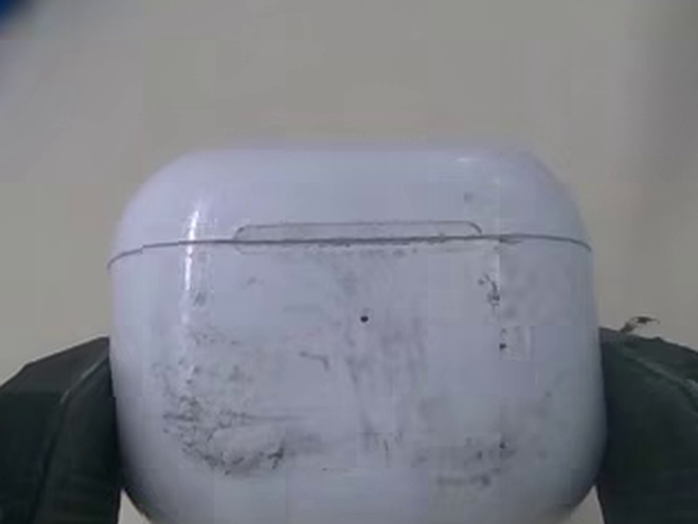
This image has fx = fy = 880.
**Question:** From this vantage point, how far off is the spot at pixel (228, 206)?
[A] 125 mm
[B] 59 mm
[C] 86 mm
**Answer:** [C] 86 mm

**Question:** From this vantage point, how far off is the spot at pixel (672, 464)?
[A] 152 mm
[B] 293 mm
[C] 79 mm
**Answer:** [C] 79 mm

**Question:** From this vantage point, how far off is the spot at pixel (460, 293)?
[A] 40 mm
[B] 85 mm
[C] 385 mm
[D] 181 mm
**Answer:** [B] 85 mm

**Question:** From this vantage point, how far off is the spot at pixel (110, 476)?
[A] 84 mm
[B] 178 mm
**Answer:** [A] 84 mm

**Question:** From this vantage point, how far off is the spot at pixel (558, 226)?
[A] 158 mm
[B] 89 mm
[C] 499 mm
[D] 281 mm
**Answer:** [B] 89 mm

